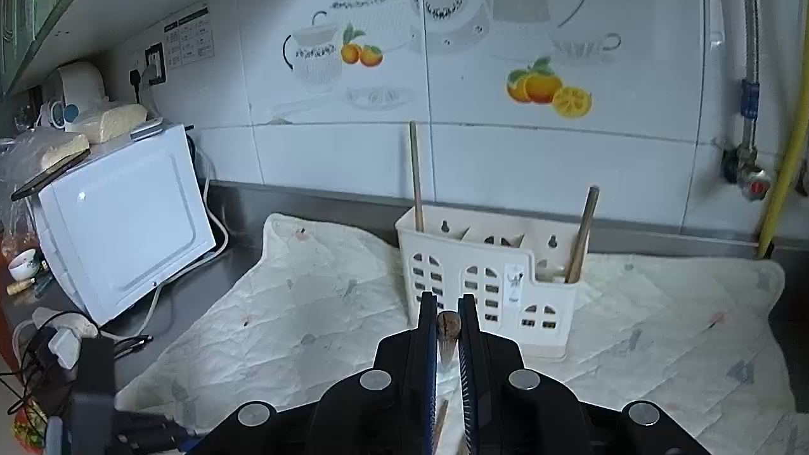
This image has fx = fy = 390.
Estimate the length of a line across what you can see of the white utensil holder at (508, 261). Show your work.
True size ≈ 18.4 cm
Opposite edges: (403, 269), (575, 292)
Size in pixels = √((575 - 403)² + (292 - 269)²) = 174 px
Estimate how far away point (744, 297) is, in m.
0.385
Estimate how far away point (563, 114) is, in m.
0.428
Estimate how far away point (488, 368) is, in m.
0.087
